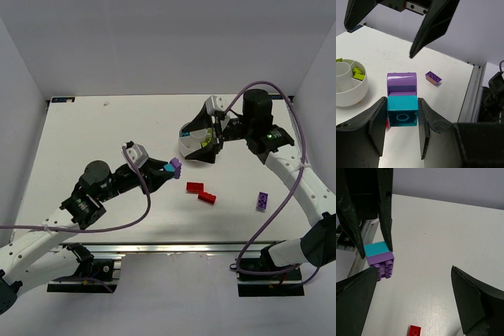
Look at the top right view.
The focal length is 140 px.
Find out if the cyan lego at (402, 113) is farther than 30 centimeters from the camera
Yes or no?
No.
Estimate the camera's range to the surface at (391, 52). Measure in cm. No need to be exact. Tell me briefly.
67 centimeters.
What's the range from the camera to the dish at (344, 96) in cm? No need to be exact. Tell me briefly.
Maybe 37 centimeters.
Distance of the surface at (364, 36) from the lens in cm? No need to be exact. Tell me briefly.
72 centimeters or so.
The dish at (344, 96) from the cyan lego at (402, 113), distance in cm? No need to be exact. Tell me briefly.
Approximately 31 centimeters.
What distance is there between the surface at (491, 51) and the surface at (350, 117) in cm? No need to be exact. Answer in a sentence.
The distance is about 67 centimeters.
